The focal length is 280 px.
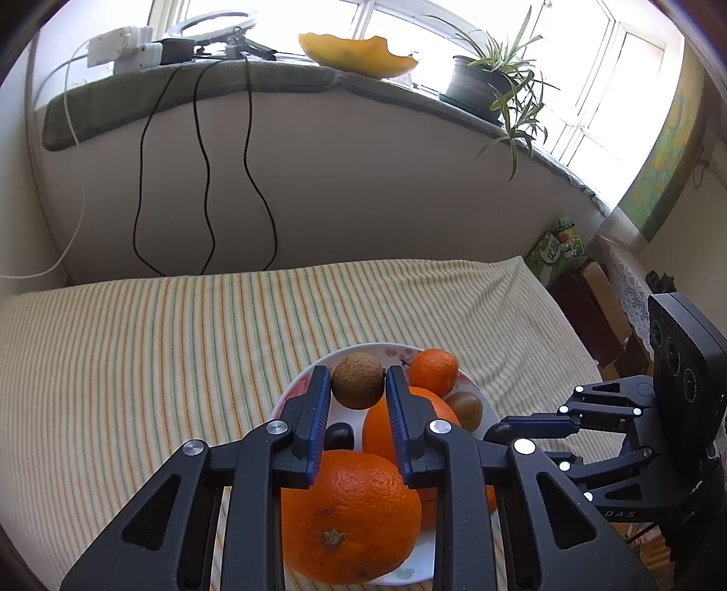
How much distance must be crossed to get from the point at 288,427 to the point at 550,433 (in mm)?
171

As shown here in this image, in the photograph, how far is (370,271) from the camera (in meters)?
0.31

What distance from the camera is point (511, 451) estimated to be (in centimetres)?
6.5

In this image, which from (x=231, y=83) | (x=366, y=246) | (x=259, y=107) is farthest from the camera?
(x=366, y=246)

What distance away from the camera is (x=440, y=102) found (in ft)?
1.11

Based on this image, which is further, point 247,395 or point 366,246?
point 366,246

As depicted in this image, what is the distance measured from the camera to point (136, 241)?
1.014ft

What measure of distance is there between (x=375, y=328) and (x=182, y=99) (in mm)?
344

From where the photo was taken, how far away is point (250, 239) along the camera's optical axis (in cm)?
41.2

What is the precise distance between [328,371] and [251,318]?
0.461 feet

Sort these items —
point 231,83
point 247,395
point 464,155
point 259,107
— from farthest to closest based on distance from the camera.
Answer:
point 464,155 > point 259,107 > point 231,83 > point 247,395

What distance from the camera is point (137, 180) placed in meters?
0.25

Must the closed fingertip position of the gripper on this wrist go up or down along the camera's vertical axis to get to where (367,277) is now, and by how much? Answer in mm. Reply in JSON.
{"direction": "up", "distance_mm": 62}

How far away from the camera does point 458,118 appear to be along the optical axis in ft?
1.19

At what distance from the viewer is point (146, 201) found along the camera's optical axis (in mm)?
276

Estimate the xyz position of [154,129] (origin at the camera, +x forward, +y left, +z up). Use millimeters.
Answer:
(218, 244, 206)

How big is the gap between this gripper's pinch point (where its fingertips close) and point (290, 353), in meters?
0.11

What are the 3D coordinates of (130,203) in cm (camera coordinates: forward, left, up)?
(26.6, 30.8, 13.3)

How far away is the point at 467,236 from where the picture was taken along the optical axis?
23.59 inches

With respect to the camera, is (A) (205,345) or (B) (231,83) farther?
(B) (231,83)

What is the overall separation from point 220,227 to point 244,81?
0.21 meters

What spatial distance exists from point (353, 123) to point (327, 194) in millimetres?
119

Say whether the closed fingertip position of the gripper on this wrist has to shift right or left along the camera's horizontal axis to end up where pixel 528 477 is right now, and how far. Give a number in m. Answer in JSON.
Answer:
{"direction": "right", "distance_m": 0.045}

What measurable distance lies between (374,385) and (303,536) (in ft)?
0.24

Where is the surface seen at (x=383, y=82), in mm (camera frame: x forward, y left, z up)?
(298, -35, 303)

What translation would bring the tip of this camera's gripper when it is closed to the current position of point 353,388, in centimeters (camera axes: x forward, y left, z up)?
(-1.2, 0.2, -0.3)

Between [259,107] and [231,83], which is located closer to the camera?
[231,83]
